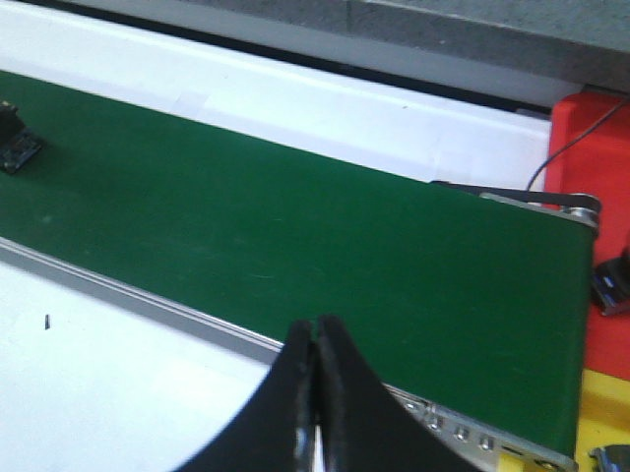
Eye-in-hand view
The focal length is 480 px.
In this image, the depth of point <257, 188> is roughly 357 mm.
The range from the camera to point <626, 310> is 359 mm.
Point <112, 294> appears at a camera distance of 395 mm.
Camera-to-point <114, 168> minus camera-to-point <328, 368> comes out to 284 mm.
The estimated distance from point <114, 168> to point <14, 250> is 91 mm.
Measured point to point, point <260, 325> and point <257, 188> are 106 mm apart.
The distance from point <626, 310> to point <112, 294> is 394 mm.
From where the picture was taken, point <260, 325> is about 301 mm away.
